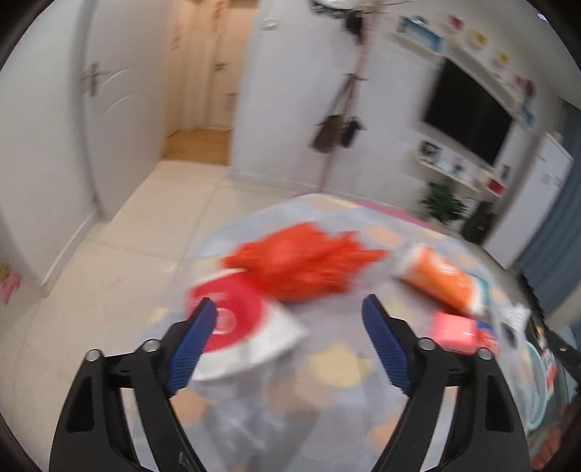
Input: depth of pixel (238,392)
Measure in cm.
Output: Roughly 14.6 centimetres
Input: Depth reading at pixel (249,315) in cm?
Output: Roughly 16.8 centimetres
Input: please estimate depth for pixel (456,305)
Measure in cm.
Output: Roughly 19.5 centimetres
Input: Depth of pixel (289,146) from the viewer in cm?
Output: Roughly 159.4 centimetres
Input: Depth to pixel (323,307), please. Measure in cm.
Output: Roughly 22.6 centimetres
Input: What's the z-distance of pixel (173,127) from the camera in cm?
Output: Roughly 237.5 centimetres
